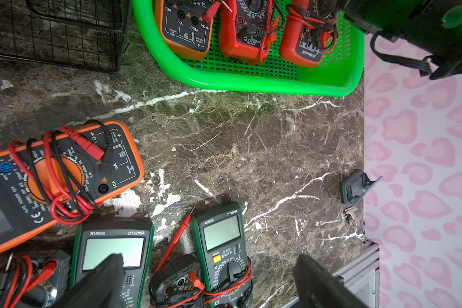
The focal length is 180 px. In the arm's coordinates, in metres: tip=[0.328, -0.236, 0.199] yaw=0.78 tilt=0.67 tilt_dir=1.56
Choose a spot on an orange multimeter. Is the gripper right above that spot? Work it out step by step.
Orange multimeter: pixel (67, 172)
Going straight down, the gripper lands at: (144, 198)
Gap right in the image ≈ -0.079 m
Gap up in the image ≈ 0.040 m
Image right, in the arm's axes = (cos(yaw), sin(yaw)) = (cos(0.78), sin(0.78)) = (0.711, 0.703)
Image up, in the arm's axes = (-sin(yaw), cos(yaw)) = (-0.703, 0.711)
Move = gap right * image right + gap up * image up = -0.079 * (0.711, 0.703) + 0.040 * (-0.703, 0.711) = (-0.084, -0.027) m
New position = tip + move = (0.328, -0.236) + (-0.084, -0.027) = (0.244, -0.263) m
Length of the move = sqrt((-0.084)^2 + (-0.027)^2) = 0.088 m
Lined up (within 0.02 m)? 0.088 >= 0.02, so no
